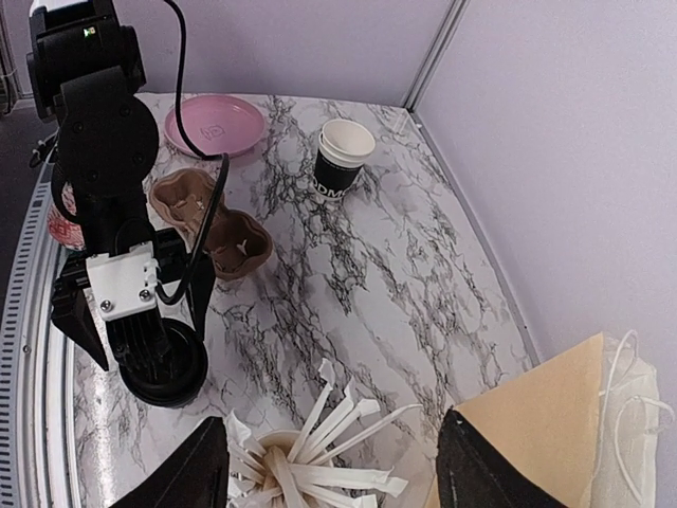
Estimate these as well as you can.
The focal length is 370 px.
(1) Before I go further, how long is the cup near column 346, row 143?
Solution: 135 millimetres
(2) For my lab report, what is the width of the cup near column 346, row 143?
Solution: 79 millimetres
